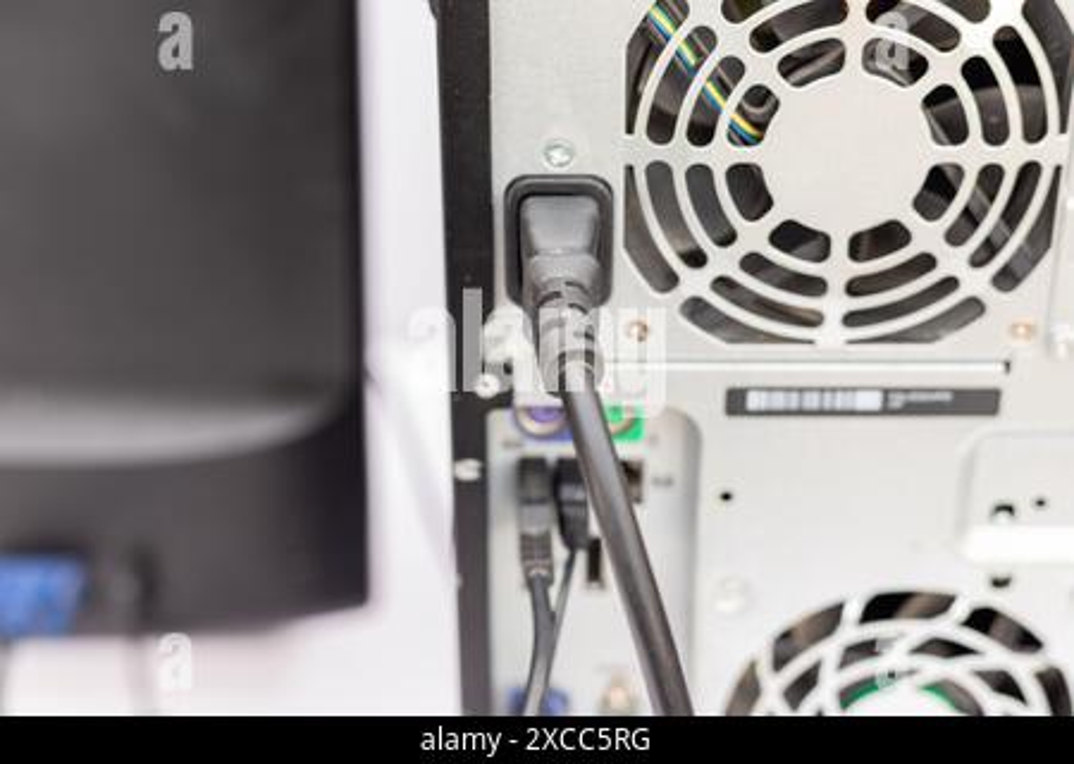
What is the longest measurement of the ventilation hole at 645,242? about 2.4 centimeters
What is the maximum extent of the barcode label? about 5.2 centimeters
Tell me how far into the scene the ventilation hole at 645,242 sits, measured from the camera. about 37.2 centimeters
